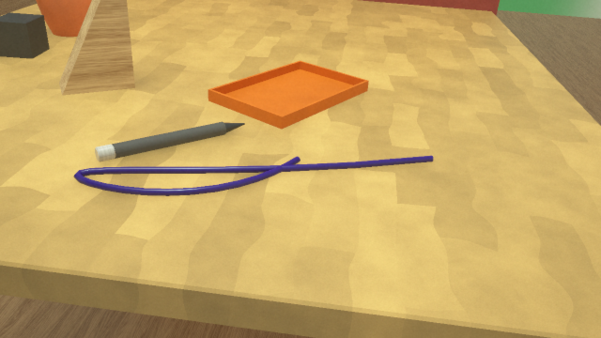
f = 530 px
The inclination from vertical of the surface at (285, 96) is 90°.
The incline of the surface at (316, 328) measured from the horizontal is 90°.
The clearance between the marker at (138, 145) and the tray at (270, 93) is 2.8 cm.
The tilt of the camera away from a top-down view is 62°.
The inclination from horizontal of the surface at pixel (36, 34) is 90°.
